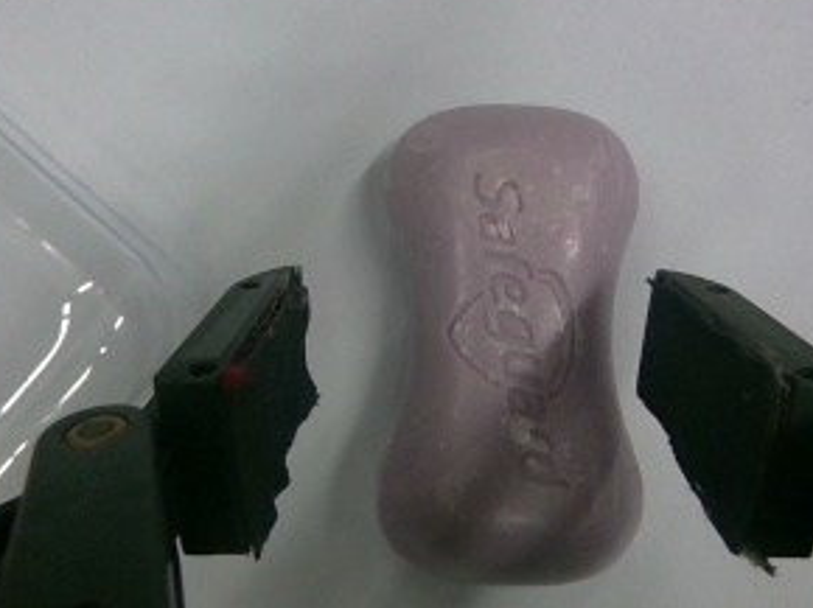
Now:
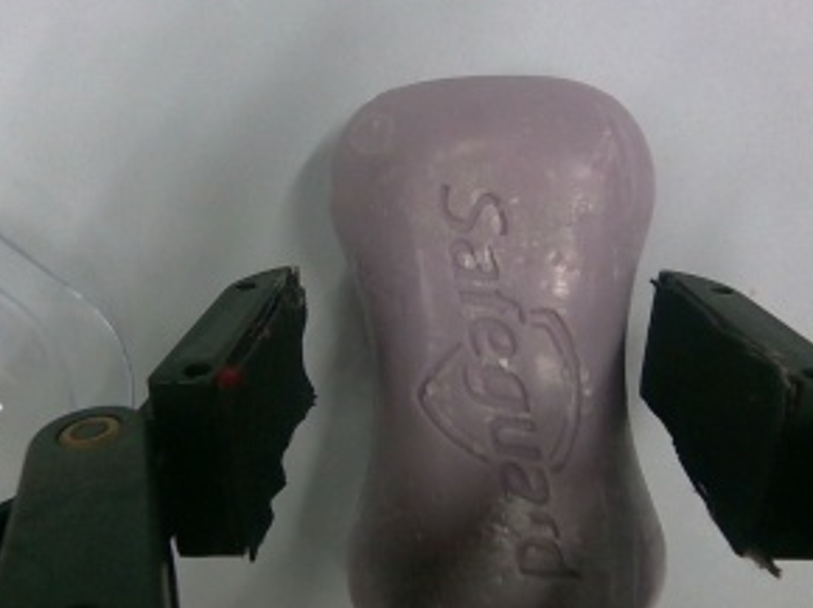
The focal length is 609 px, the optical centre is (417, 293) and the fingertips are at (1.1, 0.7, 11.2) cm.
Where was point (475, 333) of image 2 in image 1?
[494, 285]
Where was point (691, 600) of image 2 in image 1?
[669, 565]
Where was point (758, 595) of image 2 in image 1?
[747, 584]
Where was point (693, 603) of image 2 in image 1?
[672, 567]
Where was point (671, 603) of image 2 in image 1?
[652, 568]
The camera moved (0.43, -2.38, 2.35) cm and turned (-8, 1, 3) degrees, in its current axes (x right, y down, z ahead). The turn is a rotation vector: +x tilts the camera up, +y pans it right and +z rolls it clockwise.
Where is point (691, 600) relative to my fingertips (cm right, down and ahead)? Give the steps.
Same point in image 1: (669, 565)
Lens distortion: small
Corrected for the turn = (669, 565) rotated by (8, -1, -3) degrees = (656, 455)
Shift in y = 455 - 600 = -145 px
Pixels from centre = 455 - 293 = 162 px
Depth = (focal length * move down - pixels from centre * move ahead) / shift = (609 * (-2.38) - 162 * 2.35) / (-145) = (-1449.42 - 380.7) / (-145) = -1830.12 / (-145) = 12.6 cm
Right of the camera = (x - centre x) * depth / focal length = (691 - 417) * 12.6 / 609 = 5.7 cm
Down from the camera = (y - centre y) * depth / focal length = (600 - 293) * 12.6 / 609 = 6.4 cm
Offset = (right, down, depth) - fingertips = (5.7, 6.4, 12.6) - (1.1, 0.7, 11.2) = (4.6, 5.7, 1.4) cm
Between the fingers? no
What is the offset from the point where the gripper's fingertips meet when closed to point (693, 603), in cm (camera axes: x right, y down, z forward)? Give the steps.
Same point in image 1: (672, 567)
Lens distortion: small
Corrected for the turn = (672, 567) rotated by (8, -1, -3) degrees = (659, 456)
Shift in y = 456 - 603 = -147 px
Pixels from centre = 456 - 293 = 163 px
Depth = (focal length * move down - pixels from centre * move ahead) / shift = (609 * (-2.38) - 163 * 2.35) / (-147) = (-1449.42 - 383.05) / (-147) = -1832.47 / (-147) = 12.5 cm
Right of the camera = (x - centre x) * depth / focal length = (693 - 417) * 12.5 / 609 = 5.7 cm
Down from the camera = (y - centre y) * depth / focal length = (603 - 293) * 12.5 / 609 = 6.4 cm
Offset = (right, down, depth) - fingertips = (5.7, 6.4, 12.5) - (1.1, 0.7, 11.2) = (4.6, 5.7, 1.3) cm
Between the fingers? no
